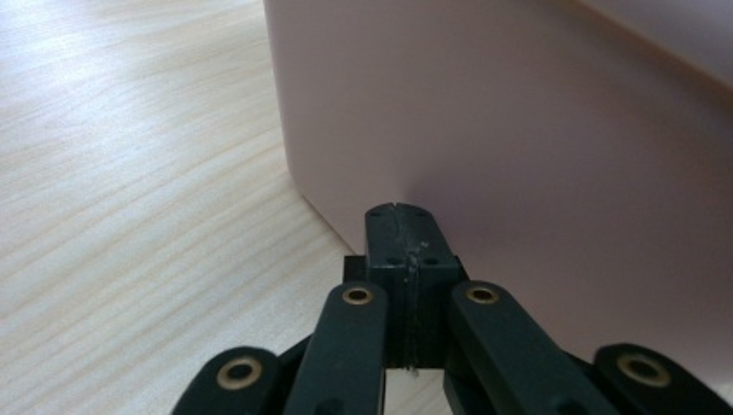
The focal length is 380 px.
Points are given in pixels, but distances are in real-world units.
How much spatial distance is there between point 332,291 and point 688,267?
6.0cm

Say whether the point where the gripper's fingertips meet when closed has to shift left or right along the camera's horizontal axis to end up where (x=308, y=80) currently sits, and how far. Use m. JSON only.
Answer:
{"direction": "left", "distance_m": 0.026}

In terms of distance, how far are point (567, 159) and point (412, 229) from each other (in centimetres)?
3.9

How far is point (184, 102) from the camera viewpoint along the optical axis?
0.204 m

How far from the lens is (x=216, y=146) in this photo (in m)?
0.190

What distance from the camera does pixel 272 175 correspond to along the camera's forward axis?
0.184m

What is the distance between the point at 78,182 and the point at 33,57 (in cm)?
10.0

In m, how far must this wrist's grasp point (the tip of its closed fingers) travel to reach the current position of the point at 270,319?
0.068

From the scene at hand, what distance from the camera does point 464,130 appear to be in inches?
3.00

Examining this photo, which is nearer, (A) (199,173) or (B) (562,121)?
(B) (562,121)

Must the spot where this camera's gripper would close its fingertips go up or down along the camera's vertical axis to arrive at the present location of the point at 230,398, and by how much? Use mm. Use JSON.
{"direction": "down", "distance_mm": 19}

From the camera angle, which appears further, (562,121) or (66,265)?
(66,265)

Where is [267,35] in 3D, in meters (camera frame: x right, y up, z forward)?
(-0.065, 0.112, 0.243)

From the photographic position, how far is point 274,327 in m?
0.145

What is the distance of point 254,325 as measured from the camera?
14.5 centimetres

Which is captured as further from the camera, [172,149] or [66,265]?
[172,149]

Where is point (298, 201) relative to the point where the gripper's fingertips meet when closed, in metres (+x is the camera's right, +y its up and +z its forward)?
(-0.042, 0.010, 0.064)

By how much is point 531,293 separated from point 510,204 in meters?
0.024

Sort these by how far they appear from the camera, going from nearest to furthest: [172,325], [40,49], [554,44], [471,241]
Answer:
1. [554,44]
2. [471,241]
3. [172,325]
4. [40,49]

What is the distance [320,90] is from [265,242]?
0.082m

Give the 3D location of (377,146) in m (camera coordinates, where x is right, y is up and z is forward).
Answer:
(0.003, 0.016, 0.098)

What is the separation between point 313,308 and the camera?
0.495 feet

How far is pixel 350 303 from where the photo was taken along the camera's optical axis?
7.0cm

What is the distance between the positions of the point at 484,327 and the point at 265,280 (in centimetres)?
11.1

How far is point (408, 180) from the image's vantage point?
0.315ft

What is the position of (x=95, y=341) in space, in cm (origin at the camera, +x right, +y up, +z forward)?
(-9.9, -4.9, 13.6)

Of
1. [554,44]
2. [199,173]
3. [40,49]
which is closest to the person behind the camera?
[554,44]
